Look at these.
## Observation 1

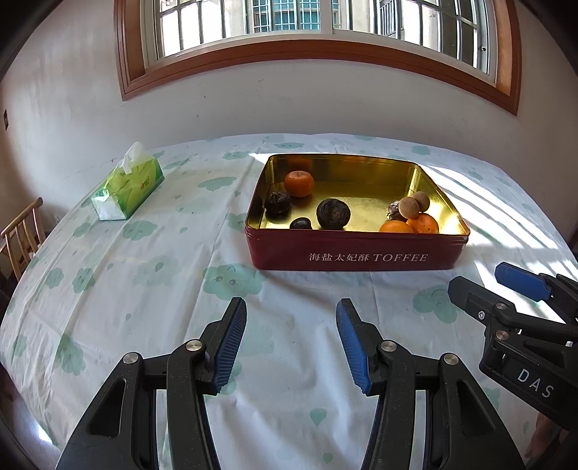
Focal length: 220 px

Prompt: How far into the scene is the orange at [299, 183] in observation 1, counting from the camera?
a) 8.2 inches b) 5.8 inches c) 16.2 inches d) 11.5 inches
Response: d

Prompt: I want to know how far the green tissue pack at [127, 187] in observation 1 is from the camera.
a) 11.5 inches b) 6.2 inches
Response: a

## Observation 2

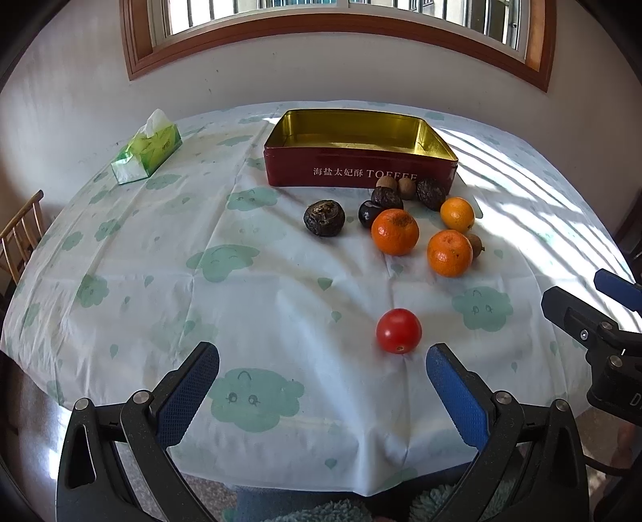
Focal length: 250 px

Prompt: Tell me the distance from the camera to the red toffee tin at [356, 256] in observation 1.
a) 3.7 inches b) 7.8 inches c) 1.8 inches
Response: b

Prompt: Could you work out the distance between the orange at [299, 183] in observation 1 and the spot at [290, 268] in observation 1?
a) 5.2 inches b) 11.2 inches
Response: a

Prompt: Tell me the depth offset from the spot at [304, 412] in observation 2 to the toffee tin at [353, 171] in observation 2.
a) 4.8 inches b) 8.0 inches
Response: a

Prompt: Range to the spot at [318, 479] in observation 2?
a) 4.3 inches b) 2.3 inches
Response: a

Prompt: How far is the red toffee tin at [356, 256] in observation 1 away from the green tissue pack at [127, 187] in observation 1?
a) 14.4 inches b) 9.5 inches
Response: a

